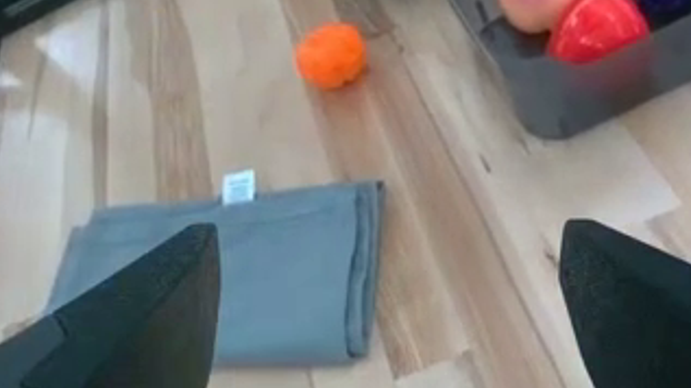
Along the viewing direction, how far away is the point at (70,7)? Answer in a sentence. Answer: Looking through the camera, the point at (70,7) is about 757 mm away.
distance from the point at (70,7) to the point at (295,358)? Answer in a sentence. Answer: The distance separating the point at (70,7) and the point at (295,358) is roughly 537 mm.
depth from camera for the point at (190,236)
Answer in a sentence. Answer: The estimated depth of the point at (190,236) from the camera is 100 mm.
i need the depth for the point at (358,20)
Answer in a sentence. Answer: Relative to the camera, the point at (358,20) sits at a depth of 560 mm.
What is the distance between the point at (358,20) and the point at (112,243), measured point to point? Answer in a sentence. Answer: The point at (358,20) and the point at (112,243) sit about 254 mm from each other.
What's the depth to the point at (295,358)? Answer in a sentence. Answer: In camera coordinates, the point at (295,358) has a depth of 404 mm.
How far off is the point at (554,103) from whoever took this picture? Answer in a sentence. Answer: The image puts the point at (554,103) at a depth of 398 mm.
